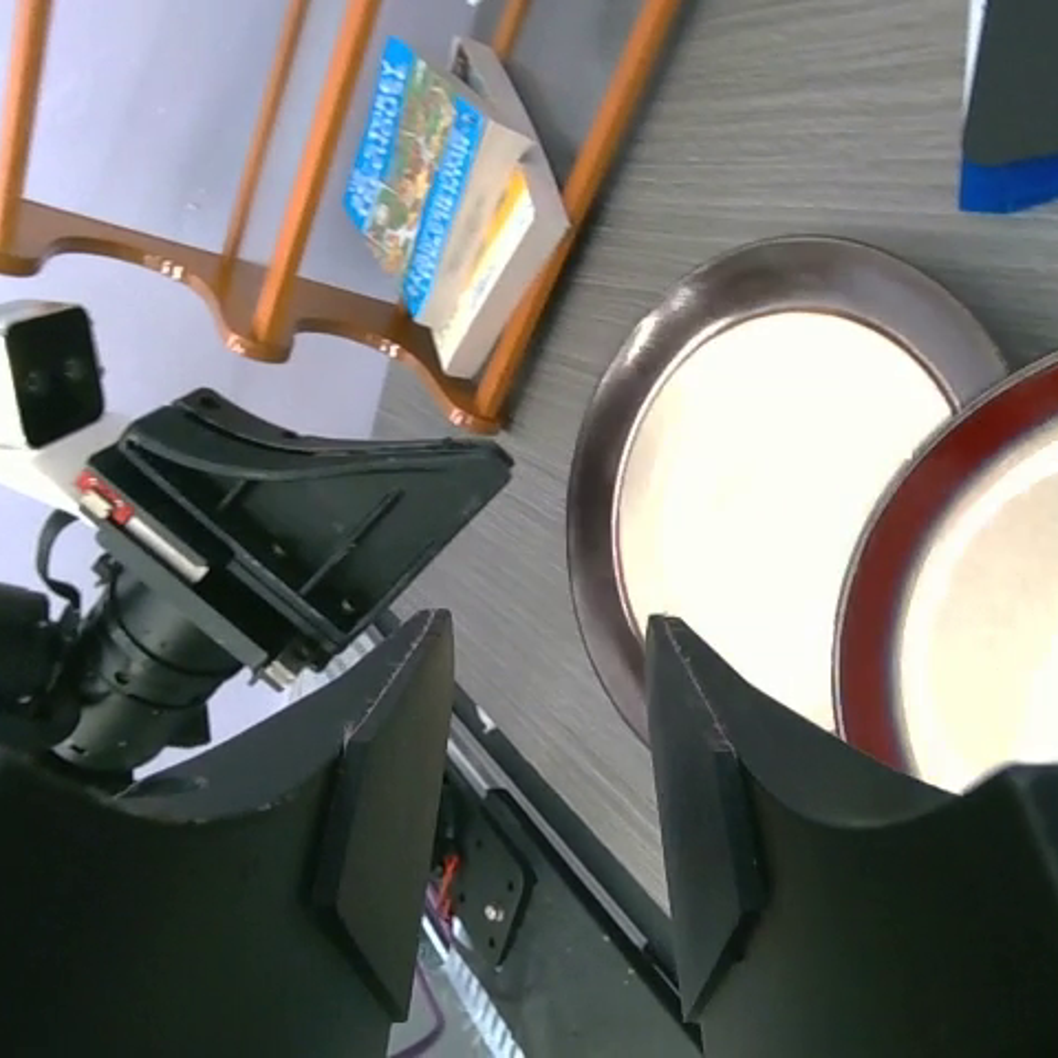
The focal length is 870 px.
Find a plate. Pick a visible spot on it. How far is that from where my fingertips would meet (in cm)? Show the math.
Where the fingertips would meet: pixel (544, 632), depth ≈ 14.9 cm
Plate: pixel (757, 413), depth ≈ 39.2 cm
Ahead = object depth - fingertip depth = 39.2 - 14.9 = 24.3 cm
Right of the fingertips ≈ 9.2 cm
Down from the fingertips ≈ -7.0 cm
Distance = √(ahead² + right² + down²) = √(24.3² + 9.2² + (-7.0)²) = 26.9 cm
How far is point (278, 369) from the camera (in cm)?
70.1
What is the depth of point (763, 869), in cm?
6.2
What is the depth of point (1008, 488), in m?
0.269
